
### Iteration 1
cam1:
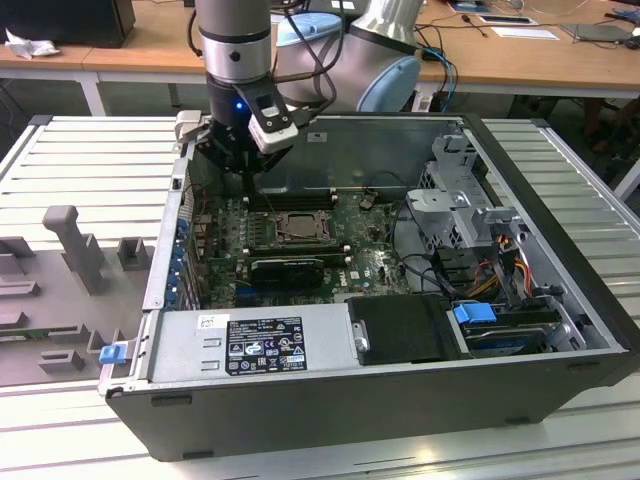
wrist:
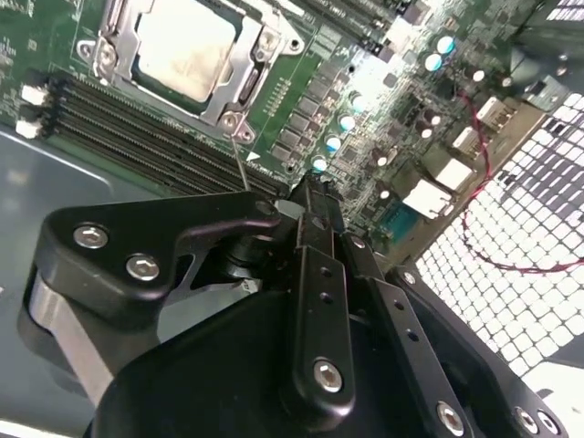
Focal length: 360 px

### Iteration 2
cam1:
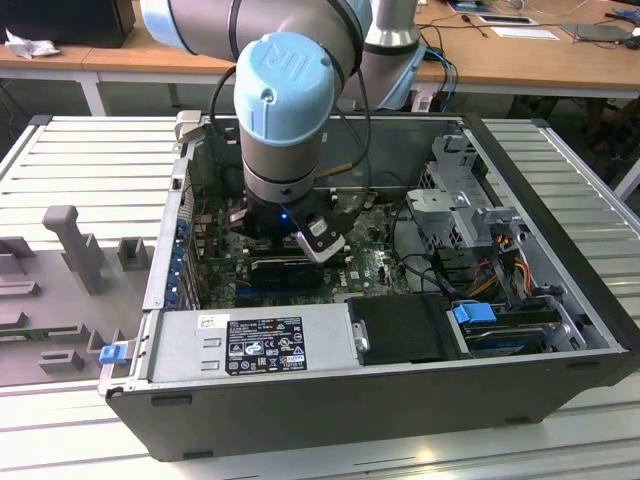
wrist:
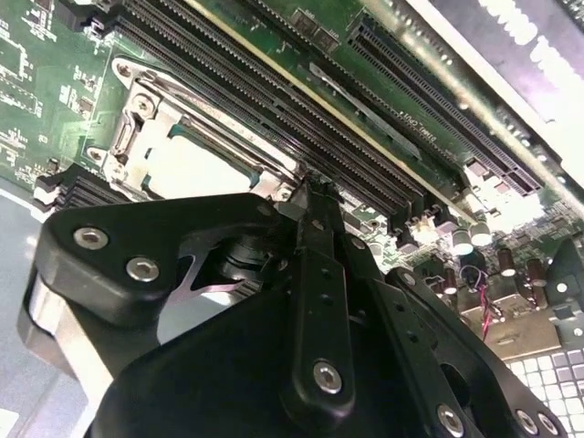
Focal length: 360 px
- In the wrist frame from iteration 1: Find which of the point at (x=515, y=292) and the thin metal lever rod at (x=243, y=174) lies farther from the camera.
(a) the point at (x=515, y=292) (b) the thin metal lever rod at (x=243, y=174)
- (b)
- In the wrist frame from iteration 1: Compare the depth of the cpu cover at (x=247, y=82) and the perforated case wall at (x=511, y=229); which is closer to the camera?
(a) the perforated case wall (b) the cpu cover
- (a)
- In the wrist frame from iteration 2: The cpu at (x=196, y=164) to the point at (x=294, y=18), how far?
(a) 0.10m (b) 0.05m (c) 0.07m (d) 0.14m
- (c)
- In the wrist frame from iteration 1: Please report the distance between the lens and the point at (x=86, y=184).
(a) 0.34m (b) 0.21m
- (b)
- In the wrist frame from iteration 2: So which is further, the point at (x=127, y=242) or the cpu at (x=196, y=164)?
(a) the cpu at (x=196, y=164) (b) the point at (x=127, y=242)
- (a)
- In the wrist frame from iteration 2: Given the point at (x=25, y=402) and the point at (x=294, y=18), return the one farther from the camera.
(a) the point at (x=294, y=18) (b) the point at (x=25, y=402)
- (b)
